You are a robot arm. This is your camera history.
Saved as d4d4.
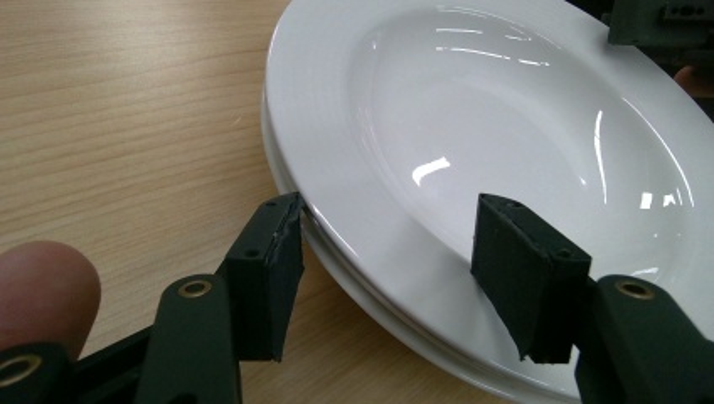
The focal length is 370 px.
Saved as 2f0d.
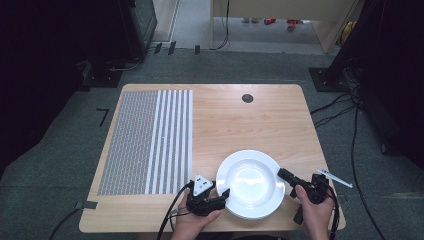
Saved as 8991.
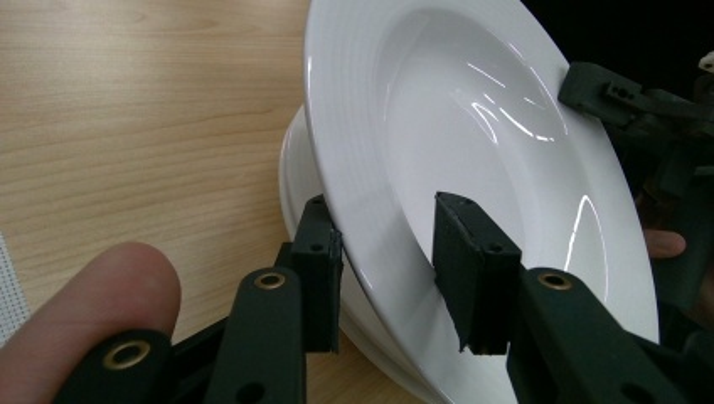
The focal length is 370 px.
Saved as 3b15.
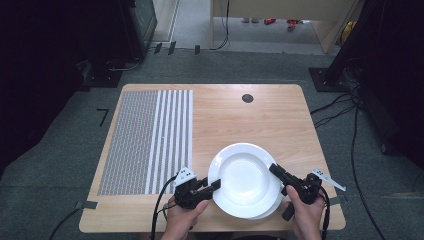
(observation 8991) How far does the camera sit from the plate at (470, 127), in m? Estimated at 0.196 meters.
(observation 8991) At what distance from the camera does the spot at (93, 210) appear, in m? 0.153 meters from the camera.
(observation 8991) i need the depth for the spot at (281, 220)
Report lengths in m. 0.195 meters.
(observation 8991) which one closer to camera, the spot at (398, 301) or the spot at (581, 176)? the spot at (398, 301)
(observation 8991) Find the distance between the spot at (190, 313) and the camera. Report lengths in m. It's roughly 0.147 meters from the lens.
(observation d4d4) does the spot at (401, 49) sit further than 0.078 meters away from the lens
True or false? True.
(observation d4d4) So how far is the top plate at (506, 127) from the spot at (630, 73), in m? The distance is about 0.079 meters.
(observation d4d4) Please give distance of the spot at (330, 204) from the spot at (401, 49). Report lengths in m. Somewhere around 0.118 meters.
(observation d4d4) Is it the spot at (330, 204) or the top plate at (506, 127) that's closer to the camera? That's the spot at (330, 204).
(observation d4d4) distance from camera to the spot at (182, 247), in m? Close to 0.131 meters.
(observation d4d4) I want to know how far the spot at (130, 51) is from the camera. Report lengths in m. It's about 0.177 meters away.
